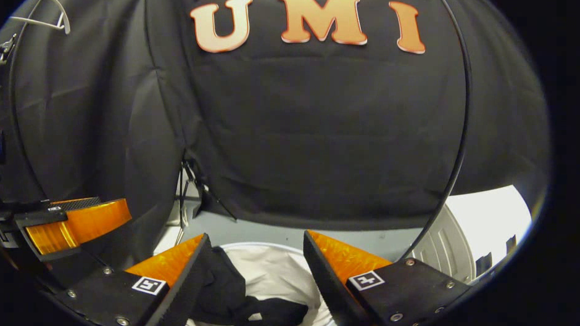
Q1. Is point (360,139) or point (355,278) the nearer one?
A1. Point (355,278)

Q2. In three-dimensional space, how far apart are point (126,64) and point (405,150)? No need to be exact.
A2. ~145 centimetres

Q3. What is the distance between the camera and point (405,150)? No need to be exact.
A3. ~86 centimetres

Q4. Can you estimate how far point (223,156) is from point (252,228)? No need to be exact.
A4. ~48 centimetres

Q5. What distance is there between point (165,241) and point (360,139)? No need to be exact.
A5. ~119 centimetres

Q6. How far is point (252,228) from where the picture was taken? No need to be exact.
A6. ~103 centimetres

